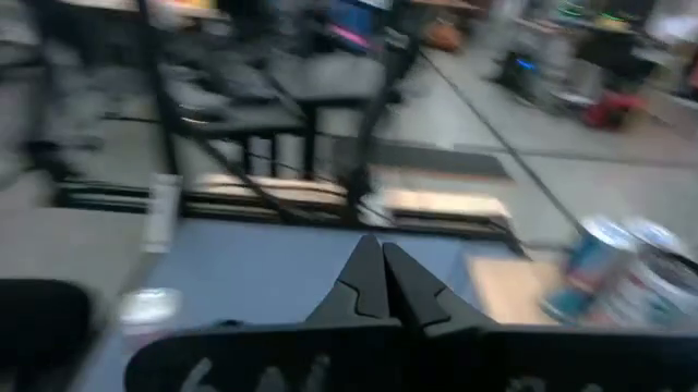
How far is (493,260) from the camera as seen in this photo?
521 mm

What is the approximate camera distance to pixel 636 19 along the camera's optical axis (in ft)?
11.97

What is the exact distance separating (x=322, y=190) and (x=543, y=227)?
1941mm

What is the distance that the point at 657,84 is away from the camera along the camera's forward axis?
383.4cm

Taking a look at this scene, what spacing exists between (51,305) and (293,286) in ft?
1.40

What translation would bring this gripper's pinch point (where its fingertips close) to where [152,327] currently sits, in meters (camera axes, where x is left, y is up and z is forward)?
(0.246, -0.132, 0.301)

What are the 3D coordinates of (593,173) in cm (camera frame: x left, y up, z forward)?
(-205.2, 21.4, 299.0)

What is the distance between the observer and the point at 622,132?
154.17 inches

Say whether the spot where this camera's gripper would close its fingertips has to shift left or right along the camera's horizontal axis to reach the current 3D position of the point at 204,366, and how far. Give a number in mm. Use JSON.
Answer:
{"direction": "left", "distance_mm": 26}

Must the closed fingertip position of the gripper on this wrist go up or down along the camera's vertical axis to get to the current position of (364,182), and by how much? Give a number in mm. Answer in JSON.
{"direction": "up", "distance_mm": 54}

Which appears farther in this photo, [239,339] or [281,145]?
[281,145]

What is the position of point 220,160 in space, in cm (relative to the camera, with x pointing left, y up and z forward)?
(28.4, 8.2, 75.5)

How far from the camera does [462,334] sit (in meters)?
0.06

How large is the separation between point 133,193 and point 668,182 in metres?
3.88

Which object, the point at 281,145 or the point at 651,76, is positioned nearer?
the point at 281,145

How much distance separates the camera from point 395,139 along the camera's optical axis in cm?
308.7

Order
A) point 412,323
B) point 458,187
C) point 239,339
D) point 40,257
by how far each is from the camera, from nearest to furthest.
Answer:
1. point 239,339
2. point 412,323
3. point 40,257
4. point 458,187

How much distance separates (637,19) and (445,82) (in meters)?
2.04

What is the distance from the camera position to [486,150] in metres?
3.14

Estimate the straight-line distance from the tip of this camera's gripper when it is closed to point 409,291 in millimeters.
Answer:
32

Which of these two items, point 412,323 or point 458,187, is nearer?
point 412,323

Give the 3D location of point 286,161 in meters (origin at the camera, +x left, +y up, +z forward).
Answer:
(0.208, 0.115, 1.098)

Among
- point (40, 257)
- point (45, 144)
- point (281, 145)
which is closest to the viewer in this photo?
point (45, 144)

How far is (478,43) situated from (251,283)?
517.3 cm

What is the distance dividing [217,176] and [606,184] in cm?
311.1

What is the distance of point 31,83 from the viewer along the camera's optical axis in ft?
2.49

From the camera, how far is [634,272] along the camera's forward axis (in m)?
0.32
